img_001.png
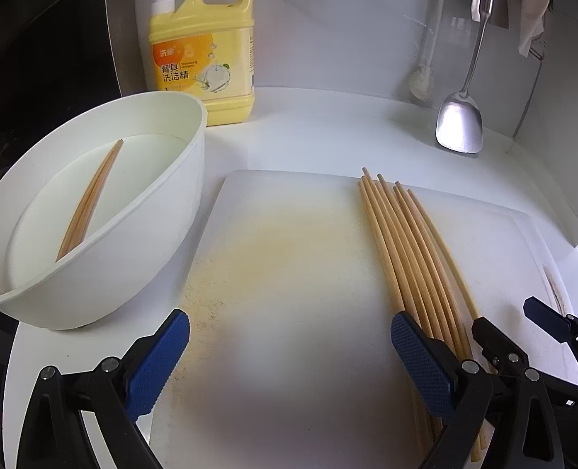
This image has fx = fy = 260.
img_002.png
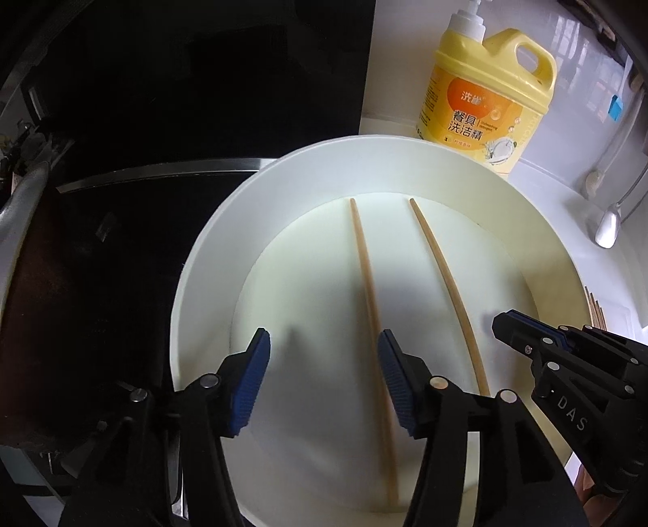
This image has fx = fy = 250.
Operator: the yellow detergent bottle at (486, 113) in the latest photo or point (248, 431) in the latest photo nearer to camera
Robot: Point (248, 431) in the latest photo is the nearer one.
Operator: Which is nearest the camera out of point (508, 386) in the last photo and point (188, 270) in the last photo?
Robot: I'd say point (188, 270) in the last photo.
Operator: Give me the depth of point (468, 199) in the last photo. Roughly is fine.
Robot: About 0.20 metres.
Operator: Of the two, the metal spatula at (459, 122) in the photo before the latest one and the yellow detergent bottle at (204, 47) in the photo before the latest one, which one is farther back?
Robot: My answer is the metal spatula.
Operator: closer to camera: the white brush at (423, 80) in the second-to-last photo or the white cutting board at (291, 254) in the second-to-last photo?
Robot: The white cutting board, it seems.
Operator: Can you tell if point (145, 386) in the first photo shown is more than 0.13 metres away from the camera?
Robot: No
